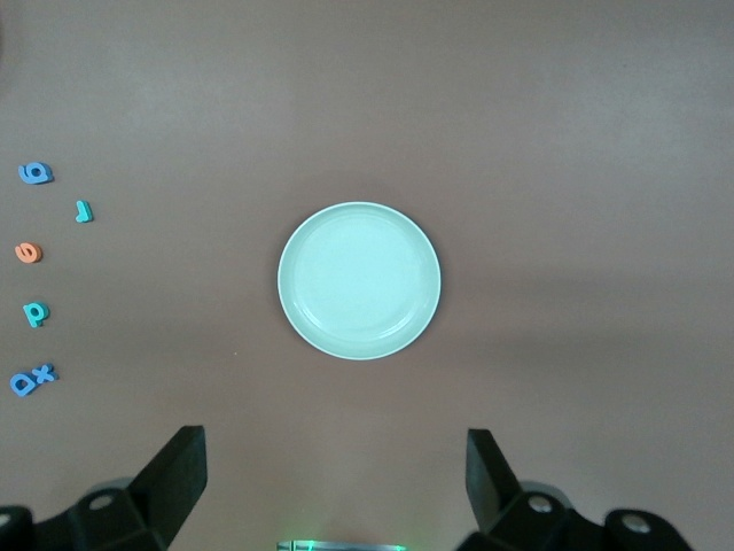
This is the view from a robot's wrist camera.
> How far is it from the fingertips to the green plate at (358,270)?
15.6 inches.
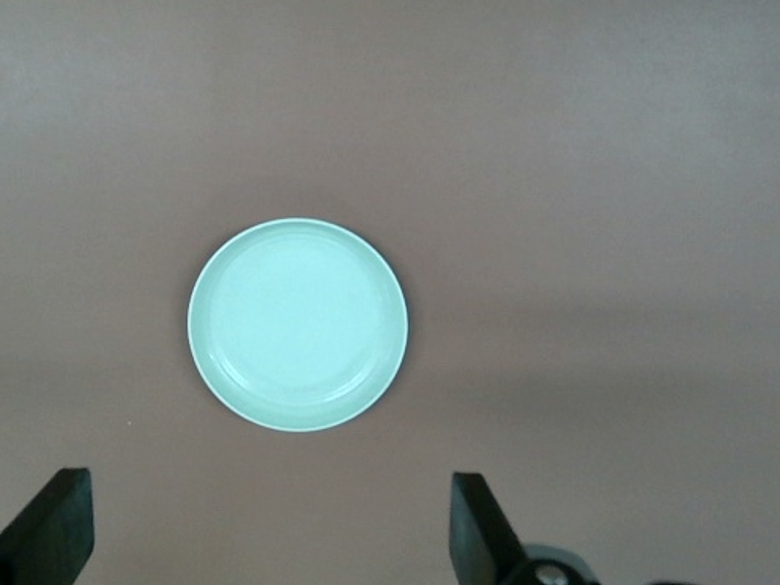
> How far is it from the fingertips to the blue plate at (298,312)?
15.9 inches.
